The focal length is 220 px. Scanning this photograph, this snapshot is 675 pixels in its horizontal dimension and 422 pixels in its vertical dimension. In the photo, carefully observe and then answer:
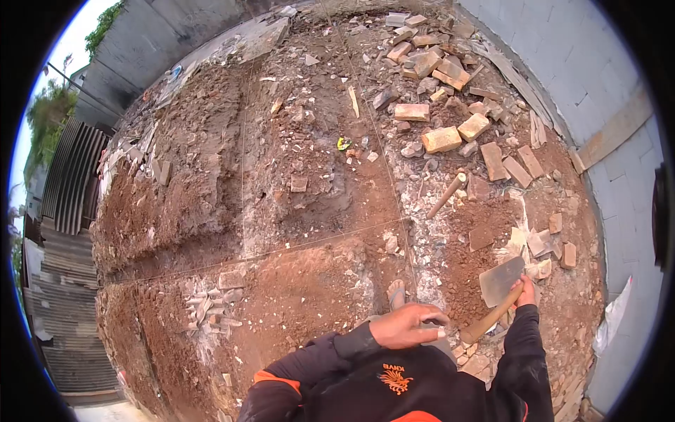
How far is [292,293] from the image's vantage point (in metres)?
1.084

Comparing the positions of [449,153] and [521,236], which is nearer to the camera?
[521,236]

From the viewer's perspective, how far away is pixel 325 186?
4.192 ft

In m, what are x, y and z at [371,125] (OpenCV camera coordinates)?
(0.229, -0.691, 1.521)

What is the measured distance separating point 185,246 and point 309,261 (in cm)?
153.1

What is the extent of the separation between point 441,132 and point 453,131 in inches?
3.08

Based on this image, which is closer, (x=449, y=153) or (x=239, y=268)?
(x=449, y=153)

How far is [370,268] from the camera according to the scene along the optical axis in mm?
1219

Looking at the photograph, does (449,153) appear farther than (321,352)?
Yes

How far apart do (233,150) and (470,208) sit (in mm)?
1933

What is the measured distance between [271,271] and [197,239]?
99.3cm

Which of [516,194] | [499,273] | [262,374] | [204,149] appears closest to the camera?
[262,374]

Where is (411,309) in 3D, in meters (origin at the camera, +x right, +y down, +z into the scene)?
(0.116, 0.149, 0.315)

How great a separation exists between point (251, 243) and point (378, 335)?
4.875 ft

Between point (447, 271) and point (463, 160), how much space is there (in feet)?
2.126

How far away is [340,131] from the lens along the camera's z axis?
5.117 ft

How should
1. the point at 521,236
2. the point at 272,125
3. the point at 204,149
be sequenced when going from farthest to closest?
the point at 204,149, the point at 272,125, the point at 521,236

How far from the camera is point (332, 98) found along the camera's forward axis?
1.648 meters

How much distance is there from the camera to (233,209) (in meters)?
1.662

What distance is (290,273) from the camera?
1.141 meters

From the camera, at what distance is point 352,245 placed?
1.206 m

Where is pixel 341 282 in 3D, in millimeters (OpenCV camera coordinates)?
(5, 344, 1102)

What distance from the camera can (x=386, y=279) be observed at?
131.1 centimetres
